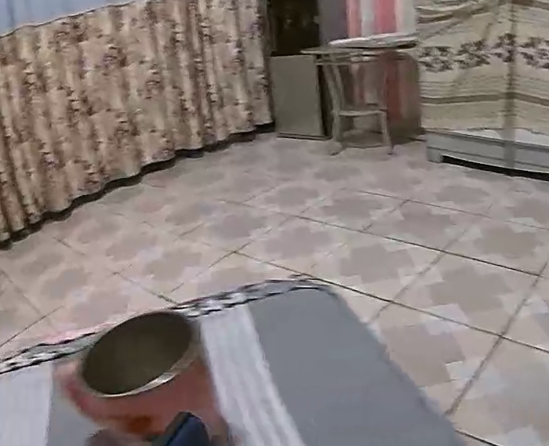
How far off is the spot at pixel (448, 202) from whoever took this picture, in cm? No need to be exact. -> about 169 cm
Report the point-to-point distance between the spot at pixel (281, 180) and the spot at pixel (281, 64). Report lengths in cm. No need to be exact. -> about 94 cm
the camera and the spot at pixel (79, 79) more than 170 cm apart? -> yes
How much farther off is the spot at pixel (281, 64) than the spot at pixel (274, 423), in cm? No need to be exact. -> about 249 cm
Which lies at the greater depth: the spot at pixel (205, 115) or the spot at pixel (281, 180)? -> the spot at pixel (205, 115)
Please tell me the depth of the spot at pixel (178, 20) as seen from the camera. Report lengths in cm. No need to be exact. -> about 250 cm
